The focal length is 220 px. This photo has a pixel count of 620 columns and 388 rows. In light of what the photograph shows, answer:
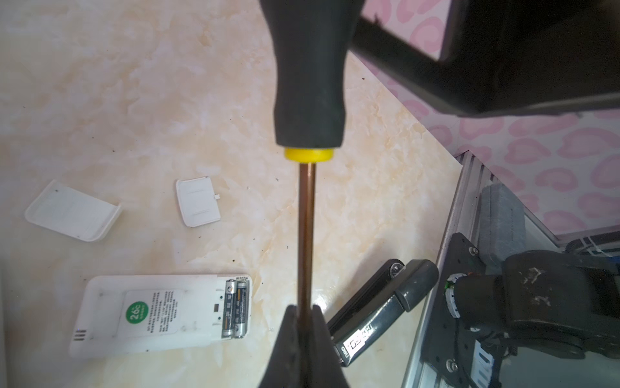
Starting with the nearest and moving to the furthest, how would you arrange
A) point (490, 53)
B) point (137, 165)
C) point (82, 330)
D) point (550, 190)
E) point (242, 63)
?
point (490, 53), point (82, 330), point (137, 165), point (242, 63), point (550, 190)

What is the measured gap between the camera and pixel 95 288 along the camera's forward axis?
0.565ft

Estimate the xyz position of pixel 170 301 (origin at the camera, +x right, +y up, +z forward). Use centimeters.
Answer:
(-11.2, -8.6, 18.4)

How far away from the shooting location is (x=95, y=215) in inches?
7.72

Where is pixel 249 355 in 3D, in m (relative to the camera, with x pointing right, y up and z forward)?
(-0.050, -0.145, 0.208)

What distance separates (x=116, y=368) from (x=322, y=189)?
0.838ft

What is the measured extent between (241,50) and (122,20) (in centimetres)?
14.5

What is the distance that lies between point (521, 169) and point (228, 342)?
0.608m

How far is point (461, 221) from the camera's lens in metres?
0.389

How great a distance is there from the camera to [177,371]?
185 mm

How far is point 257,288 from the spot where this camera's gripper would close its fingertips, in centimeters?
14.9

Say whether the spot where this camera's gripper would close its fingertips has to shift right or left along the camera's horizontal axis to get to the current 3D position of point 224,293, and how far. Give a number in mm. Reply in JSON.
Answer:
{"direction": "left", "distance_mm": 72}

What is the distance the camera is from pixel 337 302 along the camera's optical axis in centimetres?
25.5

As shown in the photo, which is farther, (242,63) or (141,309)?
(242,63)

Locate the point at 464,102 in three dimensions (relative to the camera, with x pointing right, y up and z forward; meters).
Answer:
(0.061, 0.032, 0.082)

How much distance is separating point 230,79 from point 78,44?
0.531 feet

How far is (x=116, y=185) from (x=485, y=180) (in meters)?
0.629

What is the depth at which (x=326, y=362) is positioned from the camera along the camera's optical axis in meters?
0.062

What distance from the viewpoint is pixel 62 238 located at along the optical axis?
0.184 m

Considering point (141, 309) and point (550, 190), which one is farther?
point (550, 190)

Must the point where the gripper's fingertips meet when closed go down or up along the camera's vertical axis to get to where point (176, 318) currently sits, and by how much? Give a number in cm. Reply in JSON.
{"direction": "down", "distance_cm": 4.7}

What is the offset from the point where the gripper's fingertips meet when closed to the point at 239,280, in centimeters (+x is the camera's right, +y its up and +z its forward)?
(-6.0, -2.9, 12.0)

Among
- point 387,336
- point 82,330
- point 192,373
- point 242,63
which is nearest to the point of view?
point 82,330

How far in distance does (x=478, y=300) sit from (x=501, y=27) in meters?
0.306

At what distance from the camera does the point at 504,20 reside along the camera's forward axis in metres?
0.075

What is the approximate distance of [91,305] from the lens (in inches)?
6.58

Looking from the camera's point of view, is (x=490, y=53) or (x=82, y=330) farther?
(x=82, y=330)
